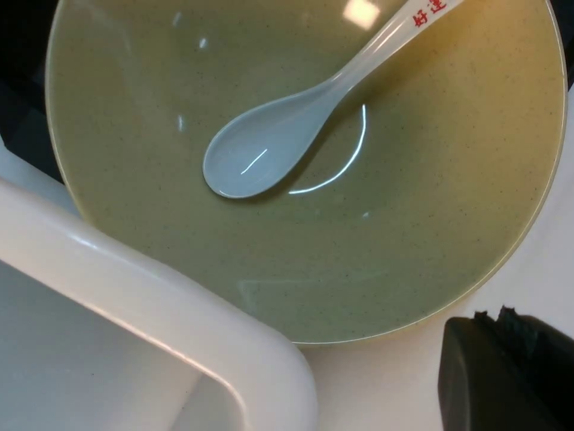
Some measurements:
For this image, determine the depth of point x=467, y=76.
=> Close to 0.262 m.
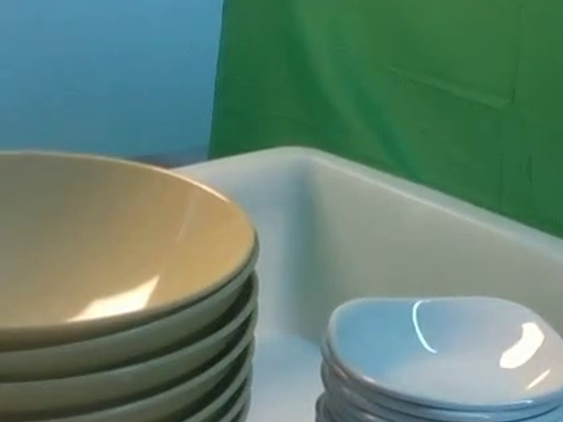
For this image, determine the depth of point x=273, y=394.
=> Close to 0.858 m.
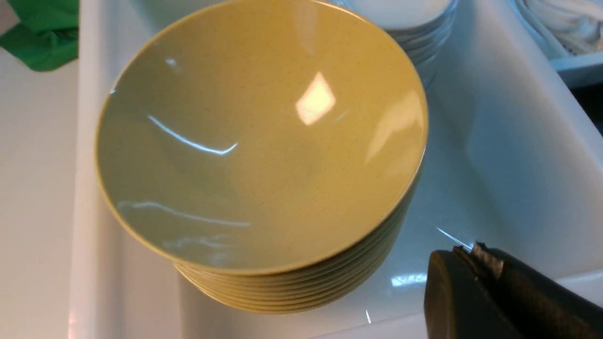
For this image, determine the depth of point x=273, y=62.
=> Close to 0.352 m.
